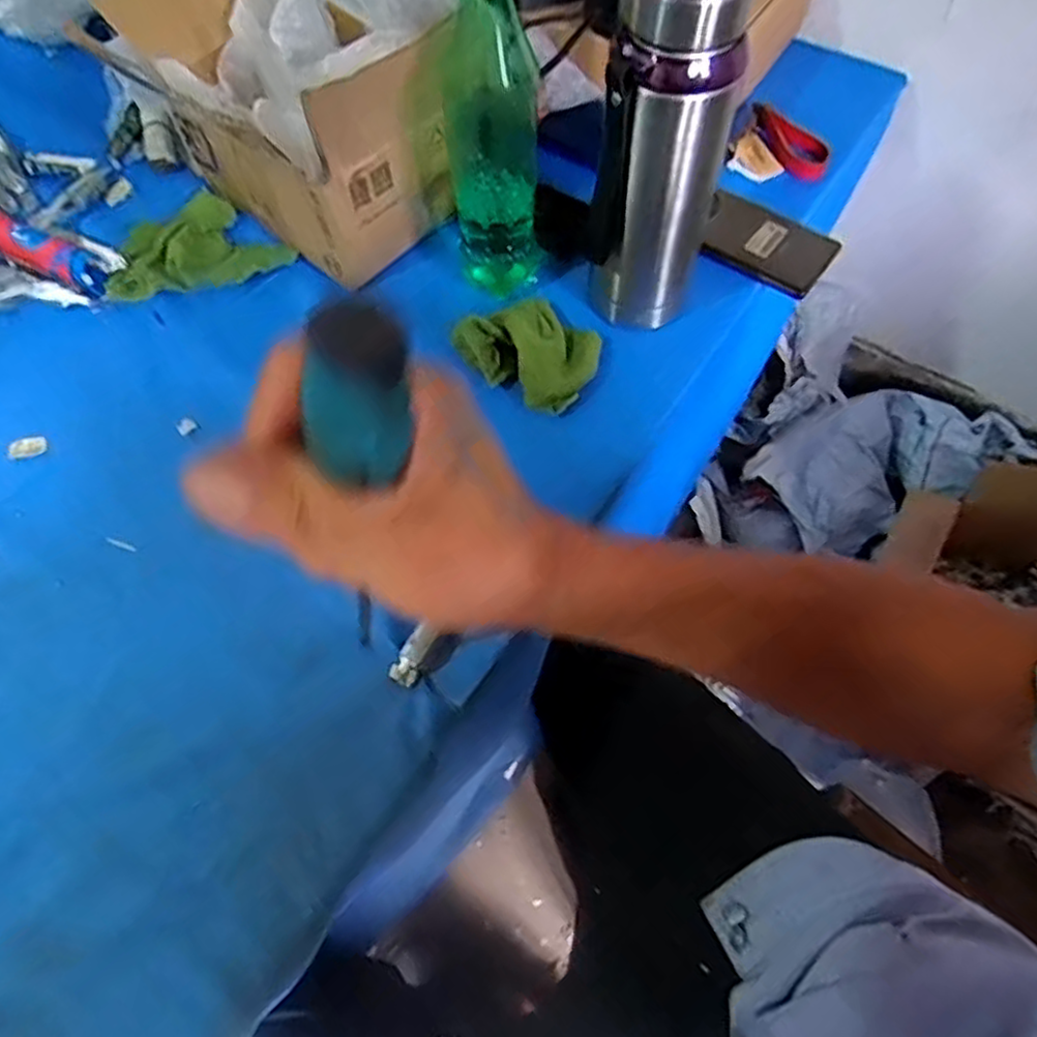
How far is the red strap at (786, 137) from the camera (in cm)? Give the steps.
Endpoints: (754, 123), (826, 170)
Real size ≈ 7.9 cm
Size in the image = √((826 − 754)² + (170 − 123)²) = 86 px
Focal length ≈ 720 px
Depth = focal length × real size ÷ size in the image = 720 × 7.9 ÷ 86 = 66.1 cm
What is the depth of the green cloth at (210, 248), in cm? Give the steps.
Endpoints: (105, 286), (297, 253)
Real size ≈ 16.3 cm
Size in the image = √((297 − 105)² + (286 − 253)²) = 195 px
Depth = focal length × real size ÷ size in the image = 720 × 16.3 ÷ 195 = 60.2 cm
